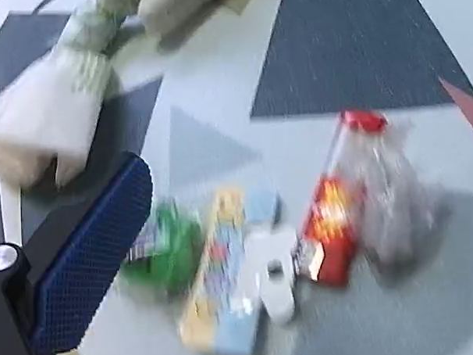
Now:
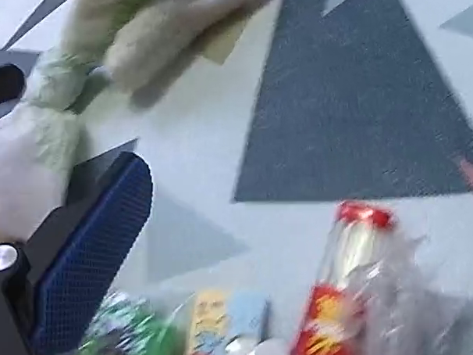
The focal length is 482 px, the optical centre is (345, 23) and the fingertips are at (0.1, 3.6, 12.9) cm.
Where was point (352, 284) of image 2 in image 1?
[352, 176]
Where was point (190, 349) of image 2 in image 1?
[209, 240]
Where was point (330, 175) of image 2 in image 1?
[333, 95]
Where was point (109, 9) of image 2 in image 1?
out of view
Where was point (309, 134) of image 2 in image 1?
[315, 65]
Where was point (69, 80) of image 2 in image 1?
[103, 29]
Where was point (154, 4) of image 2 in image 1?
out of view
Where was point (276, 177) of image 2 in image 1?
[287, 99]
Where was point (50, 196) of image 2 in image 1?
[83, 123]
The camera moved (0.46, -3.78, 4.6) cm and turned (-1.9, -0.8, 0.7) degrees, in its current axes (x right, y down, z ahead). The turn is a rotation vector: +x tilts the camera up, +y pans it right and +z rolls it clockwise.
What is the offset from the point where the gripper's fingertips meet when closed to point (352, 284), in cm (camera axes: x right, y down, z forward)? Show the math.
In image 1: (352, 176)
Lens distortion: too large to triangulate
Depth ≈ 16.3 cm
Right of the camera ≈ 0.2 cm
Down from the camera ≈ 9.8 cm
From the fingertips = (right, down, depth) - fingertips = (0.2, 9.8, 16.3) - (0.1, 3.6, 12.9) = (0.1, 6.2, 3.4) cm
Between the fingers? no
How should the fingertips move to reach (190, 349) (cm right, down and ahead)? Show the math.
In image 1: (209, 240)
Lens distortion: too large to triangulate
Depth ≈ 15.2 cm
Right of the camera ≈ -6.2 cm
Down from the camera ≈ 12.9 cm
From the fingertips = (right, down, depth) - fingertips = (-6.2, 12.9, 15.2) - (0.1, 3.6, 12.9) = (-6.3, 9.3, 2.3) cm
Between the fingers? no
